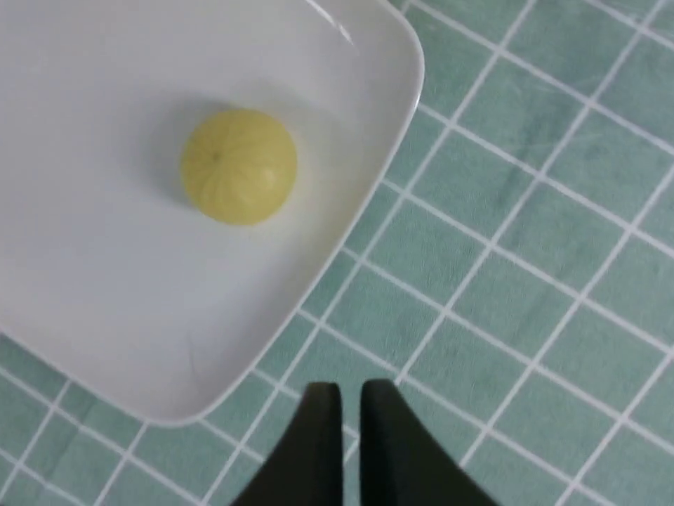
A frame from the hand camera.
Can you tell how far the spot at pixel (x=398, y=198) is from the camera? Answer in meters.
0.320 m.
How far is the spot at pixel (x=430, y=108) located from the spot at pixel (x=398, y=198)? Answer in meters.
Roughly 0.046 m.
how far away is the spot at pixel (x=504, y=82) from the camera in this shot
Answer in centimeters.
About 31.0 cm.
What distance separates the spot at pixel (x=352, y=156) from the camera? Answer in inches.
About 12.2 in from the camera.
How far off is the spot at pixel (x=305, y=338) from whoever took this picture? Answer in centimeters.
Close to 32.9 cm.
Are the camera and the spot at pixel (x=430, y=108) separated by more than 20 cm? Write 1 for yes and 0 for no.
1
